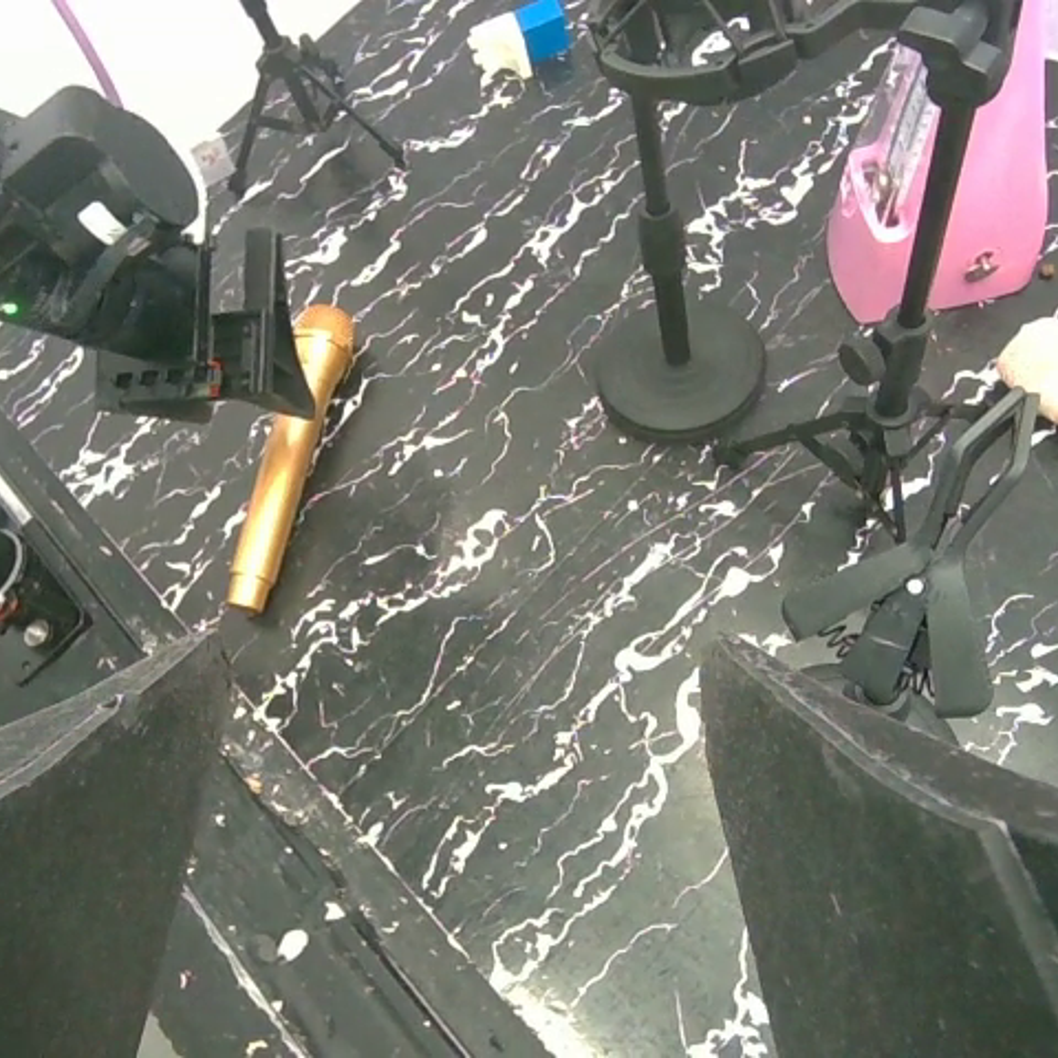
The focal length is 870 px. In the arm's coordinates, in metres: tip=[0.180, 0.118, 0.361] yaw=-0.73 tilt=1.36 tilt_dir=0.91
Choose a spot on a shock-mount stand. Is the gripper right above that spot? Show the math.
Shock-mount stand: pixel (920, 627)
Spot straight below the gripper: (657, 882)
Offset right in the image ≈ 0.091 m
Offset up in the image ≈ 0.027 m
Image right, in the arm's axes = (cos(yaw), sin(yaw)) = (cos(-0.73), sin(-0.73)) = (0.745, -0.667)
Image up, in the arm's axes = (-sin(yaw), cos(yaw)) = (0.667, 0.745)
Move = offset right * image right + offset up * image up = 0.091 * (0.745, -0.667) + 0.027 * (0.667, 0.745) = (0.086, -0.041) m
New position = tip + move = (0.180, 0.118) + (0.086, -0.041) = (0.266, 0.077) m
Distance to move = sqrt(0.086^2 + (-0.041)^2) = 0.095 m
Lined up (within 0.02 m)? 0.095 >= 0.02, so no
